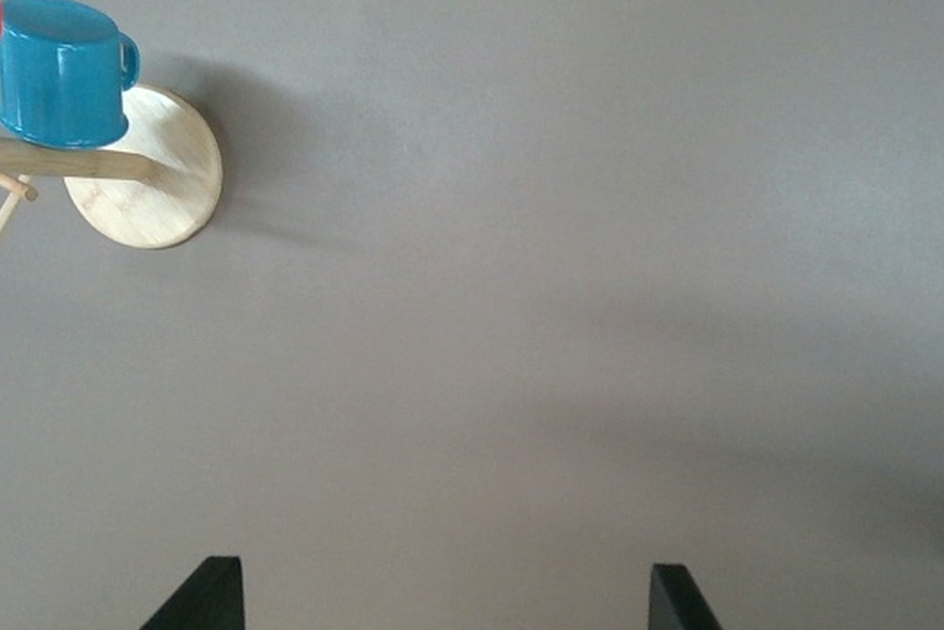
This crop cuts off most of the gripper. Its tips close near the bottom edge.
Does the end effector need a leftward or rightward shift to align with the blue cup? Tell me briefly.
Left, I think.
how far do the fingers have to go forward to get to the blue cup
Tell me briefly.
0.263 metres ahead.
